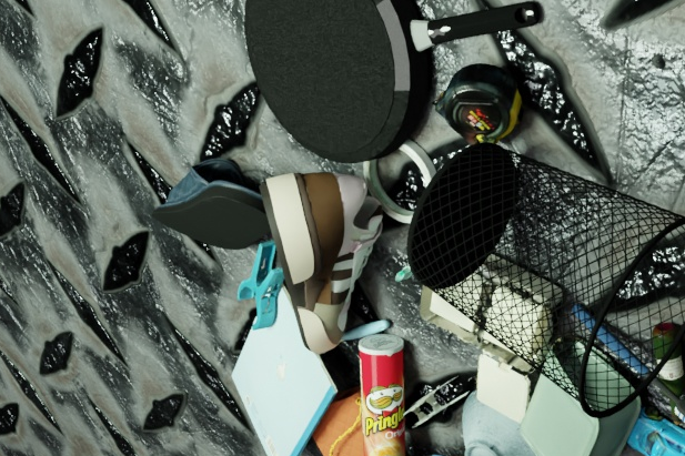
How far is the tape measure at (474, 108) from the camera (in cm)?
90.8
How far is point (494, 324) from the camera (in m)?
1.03
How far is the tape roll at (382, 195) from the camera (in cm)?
104.8
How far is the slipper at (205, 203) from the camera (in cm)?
120.1
